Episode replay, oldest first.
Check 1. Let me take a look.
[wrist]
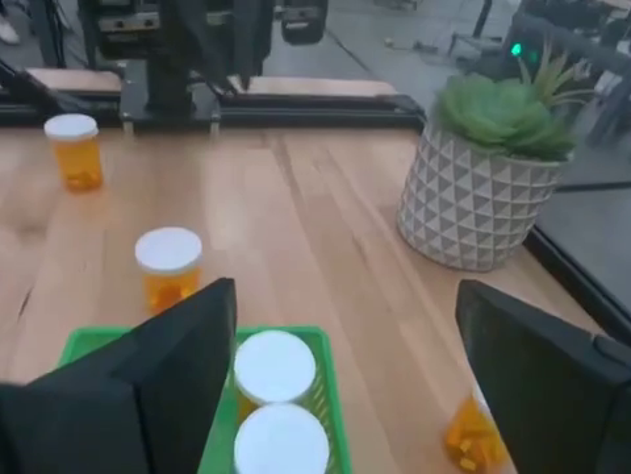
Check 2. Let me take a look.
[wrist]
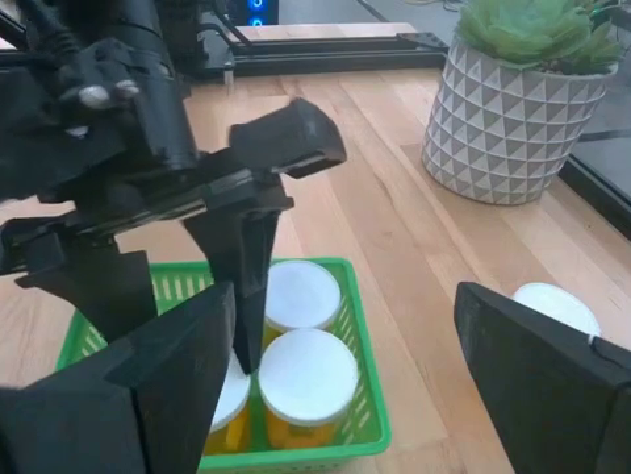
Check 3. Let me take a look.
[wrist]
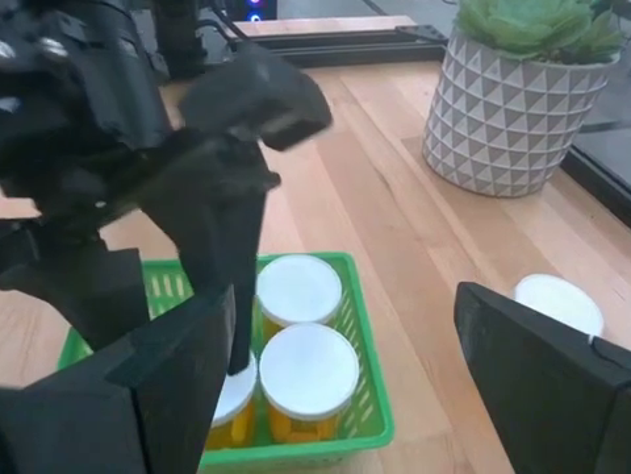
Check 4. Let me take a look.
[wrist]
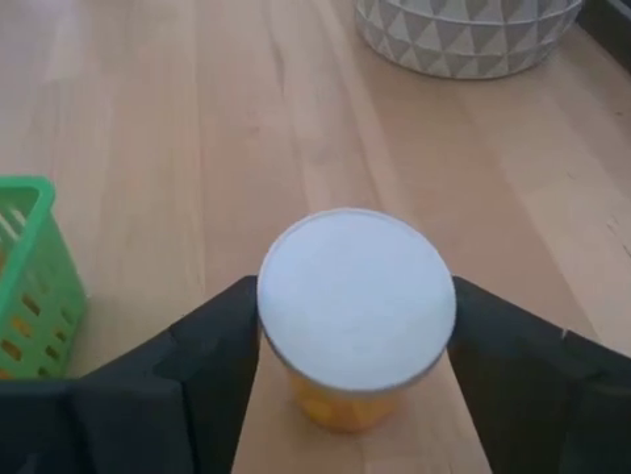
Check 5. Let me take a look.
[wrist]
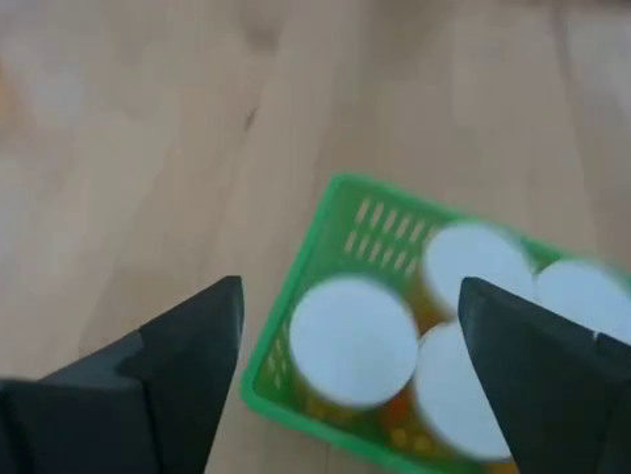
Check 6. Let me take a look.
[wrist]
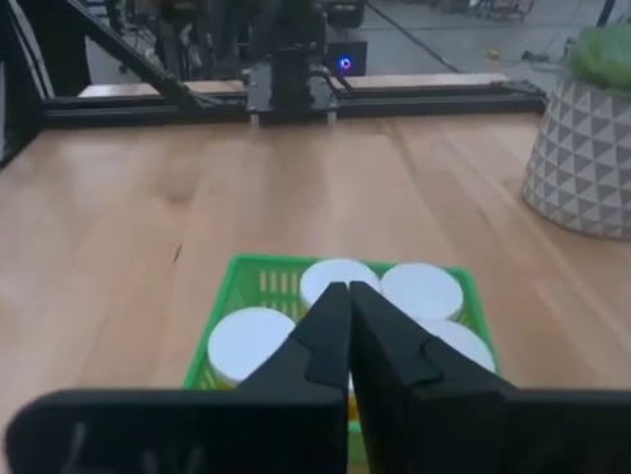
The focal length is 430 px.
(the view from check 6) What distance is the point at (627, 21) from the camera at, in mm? about 353 millimetres
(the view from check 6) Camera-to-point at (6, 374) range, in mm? about 267 millimetres
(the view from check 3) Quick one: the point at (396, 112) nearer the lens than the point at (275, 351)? no
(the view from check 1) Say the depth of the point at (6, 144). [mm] about 468 millimetres
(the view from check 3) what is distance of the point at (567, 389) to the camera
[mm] about 69 millimetres
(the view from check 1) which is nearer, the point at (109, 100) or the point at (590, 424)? the point at (590, 424)
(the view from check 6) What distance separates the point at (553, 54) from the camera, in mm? about 3556 millimetres
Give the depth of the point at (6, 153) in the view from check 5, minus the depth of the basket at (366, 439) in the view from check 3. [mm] 62 millimetres
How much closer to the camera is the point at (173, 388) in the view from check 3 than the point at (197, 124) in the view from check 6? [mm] 520 millimetres
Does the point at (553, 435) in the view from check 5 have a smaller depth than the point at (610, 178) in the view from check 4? yes
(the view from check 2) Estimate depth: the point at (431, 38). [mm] about 657 millimetres
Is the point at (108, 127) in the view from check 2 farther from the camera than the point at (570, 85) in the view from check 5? no
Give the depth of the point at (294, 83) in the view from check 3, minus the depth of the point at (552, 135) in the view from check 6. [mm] -247 millimetres
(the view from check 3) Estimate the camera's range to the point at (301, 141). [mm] about 178 millimetres
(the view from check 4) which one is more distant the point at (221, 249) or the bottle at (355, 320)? the point at (221, 249)
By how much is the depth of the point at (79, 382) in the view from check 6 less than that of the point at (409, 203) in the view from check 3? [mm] 122 millimetres
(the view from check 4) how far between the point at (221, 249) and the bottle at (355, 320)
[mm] about 102 millimetres
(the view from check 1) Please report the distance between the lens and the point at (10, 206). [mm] about 394 millimetres
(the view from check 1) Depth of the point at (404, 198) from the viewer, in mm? about 446 millimetres
